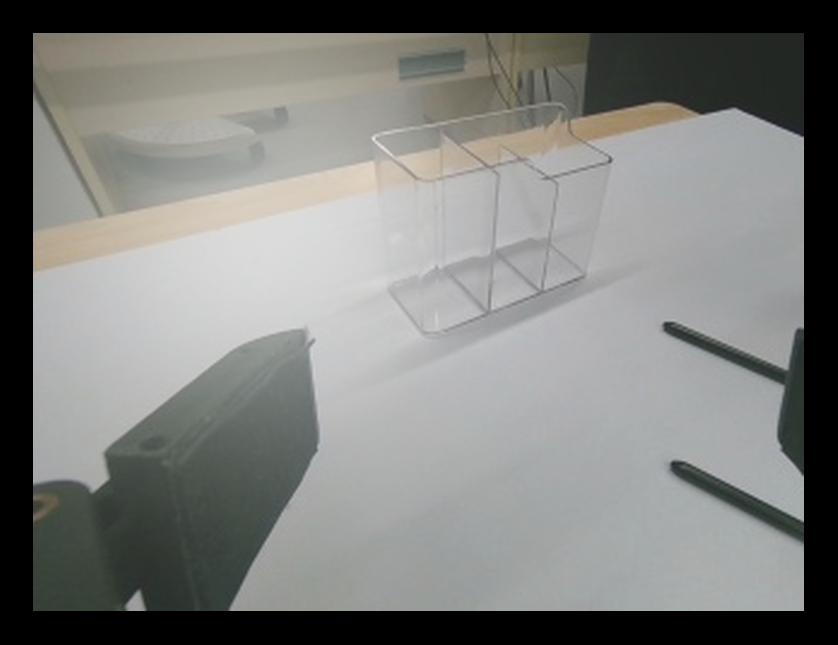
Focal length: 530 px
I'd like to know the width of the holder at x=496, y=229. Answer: The width of the holder at x=496, y=229 is 13.2cm.
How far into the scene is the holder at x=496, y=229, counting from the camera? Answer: Looking through the camera, the holder at x=496, y=229 is about 28.5cm away.
